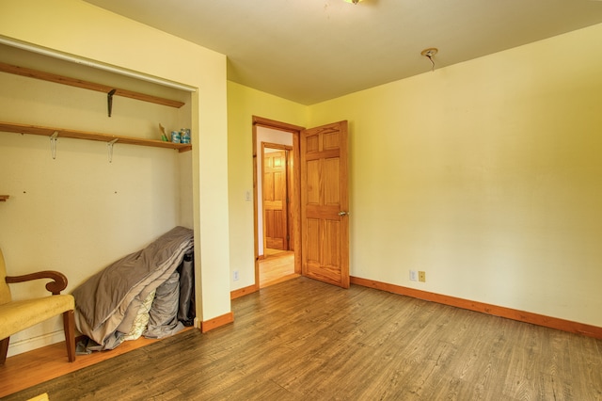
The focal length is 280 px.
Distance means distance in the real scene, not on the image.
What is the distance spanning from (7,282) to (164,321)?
3.74ft

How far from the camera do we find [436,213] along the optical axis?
3.10 m

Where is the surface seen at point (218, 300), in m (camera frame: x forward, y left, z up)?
(2.63, 0.79, -0.96)

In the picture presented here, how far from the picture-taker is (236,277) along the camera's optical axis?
3.40 meters

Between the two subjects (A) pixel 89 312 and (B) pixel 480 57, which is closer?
(A) pixel 89 312

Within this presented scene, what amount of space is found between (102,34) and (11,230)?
1.63 meters

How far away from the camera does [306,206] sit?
4090mm

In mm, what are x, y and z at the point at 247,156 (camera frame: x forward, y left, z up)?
(3553, 686, 564)

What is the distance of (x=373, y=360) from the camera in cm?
207

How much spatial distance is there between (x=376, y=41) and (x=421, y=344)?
2.63m

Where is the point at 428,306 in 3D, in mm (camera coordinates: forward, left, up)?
(3023, -1399, -1162)

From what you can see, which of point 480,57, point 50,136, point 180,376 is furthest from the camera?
point 480,57

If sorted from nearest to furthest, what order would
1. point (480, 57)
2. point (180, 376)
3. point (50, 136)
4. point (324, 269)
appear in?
point (180, 376) < point (50, 136) < point (480, 57) < point (324, 269)

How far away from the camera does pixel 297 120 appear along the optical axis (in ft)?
13.8

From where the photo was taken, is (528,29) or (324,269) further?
(324,269)

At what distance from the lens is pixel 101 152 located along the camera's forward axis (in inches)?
98.9

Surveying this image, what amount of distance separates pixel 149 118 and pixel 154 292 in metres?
1.71

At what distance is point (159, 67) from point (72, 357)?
2.33 meters

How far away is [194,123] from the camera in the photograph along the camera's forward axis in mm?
2533

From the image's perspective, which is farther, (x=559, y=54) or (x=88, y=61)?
(x=559, y=54)

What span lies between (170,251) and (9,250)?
1.11 m

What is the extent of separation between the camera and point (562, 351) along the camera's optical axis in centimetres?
213

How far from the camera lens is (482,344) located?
7.38 feet
